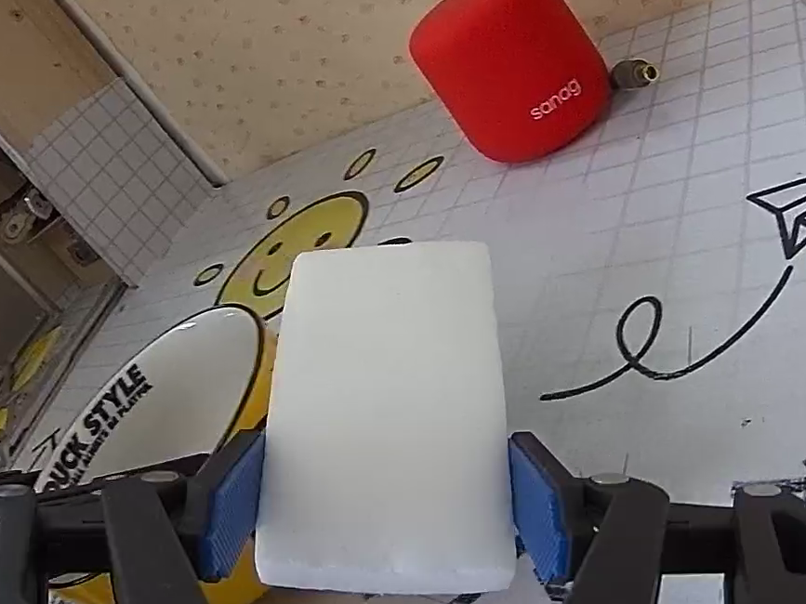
**Question:** Which is at less depth: the bowl or the white sponge block?
**Answer:** the white sponge block

**Question:** What's the white sponge block's width?
**Answer:** about 4.8 cm

**Question:** Distance of the bowl at (165, 391) relative to the white sponge block at (389, 410)?
**Answer:** about 15.3 cm

